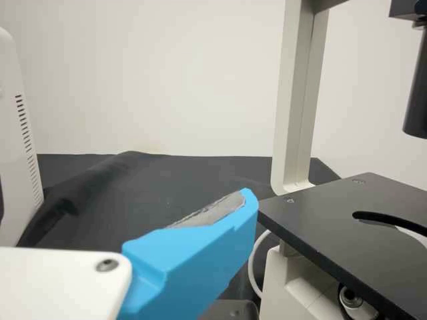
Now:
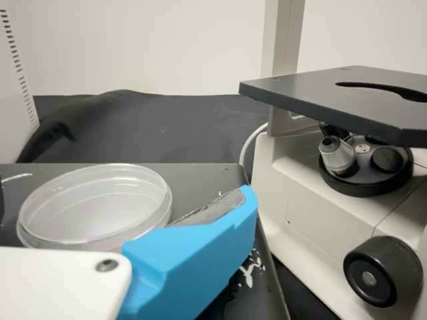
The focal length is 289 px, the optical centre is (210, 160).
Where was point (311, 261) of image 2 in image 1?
out of view
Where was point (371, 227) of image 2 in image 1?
out of view
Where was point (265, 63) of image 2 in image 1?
[277, 178]
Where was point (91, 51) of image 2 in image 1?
[101, 114]
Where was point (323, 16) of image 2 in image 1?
[329, 91]
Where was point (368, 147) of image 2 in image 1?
hidden
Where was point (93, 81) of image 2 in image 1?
[101, 141]
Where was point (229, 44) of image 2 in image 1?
[236, 112]
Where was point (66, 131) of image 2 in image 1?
[70, 207]
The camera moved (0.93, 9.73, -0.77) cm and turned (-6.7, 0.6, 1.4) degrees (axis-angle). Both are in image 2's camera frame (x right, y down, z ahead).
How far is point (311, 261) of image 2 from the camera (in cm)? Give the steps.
Match in image 1: out of view, so can't triangulate
Depth by eye ≈ 31.4 cm
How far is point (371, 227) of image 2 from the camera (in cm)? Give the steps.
Match in image 1: out of view, so can't triangulate
Depth by eye ≈ 24.5 cm
